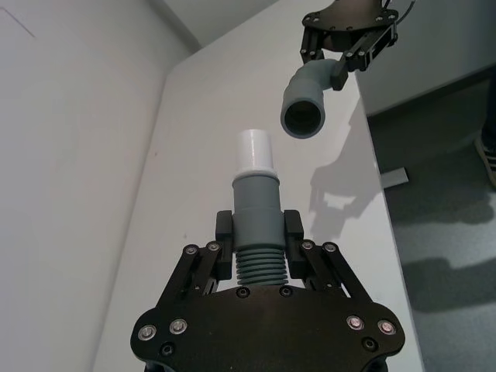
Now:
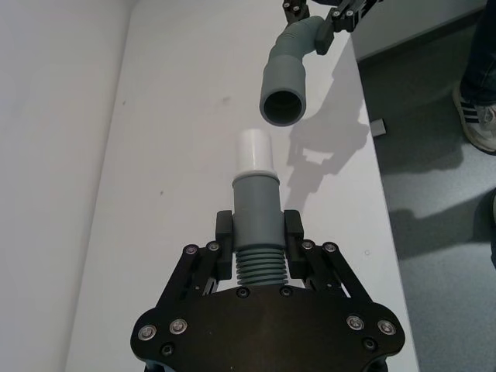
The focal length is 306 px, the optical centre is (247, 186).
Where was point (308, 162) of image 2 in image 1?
[329, 208]
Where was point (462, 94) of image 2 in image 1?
[484, 143]
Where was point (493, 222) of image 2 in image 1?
out of view
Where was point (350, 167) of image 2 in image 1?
[369, 212]
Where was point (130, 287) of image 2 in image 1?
hidden
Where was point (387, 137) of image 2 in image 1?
[409, 185]
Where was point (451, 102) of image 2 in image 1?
[475, 152]
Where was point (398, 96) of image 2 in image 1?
[419, 146]
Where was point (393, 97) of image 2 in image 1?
[413, 147]
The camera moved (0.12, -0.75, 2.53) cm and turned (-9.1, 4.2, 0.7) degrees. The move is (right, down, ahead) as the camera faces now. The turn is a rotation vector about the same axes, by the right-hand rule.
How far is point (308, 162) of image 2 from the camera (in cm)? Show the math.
In image 1: (329, 208)
Lens distortion: small
Corrected for the turn = (329, 208) rotated by (9.1, -4.2, -0.7) degrees = (305, 158)
Shift in y = 158 - 162 = -4 px, too small to triangulate
Estimated depth: about 35.7 cm
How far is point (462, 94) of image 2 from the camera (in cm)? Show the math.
In image 1: (484, 143)
Lens distortion: small
Corrected for the turn = (484, 143) rotated by (9.1, -4.2, -0.7) degrees = (457, 93)
Shift in x = 457 - 462 = -5 px, too small to triangulate
Estimated depth: about 87.6 cm
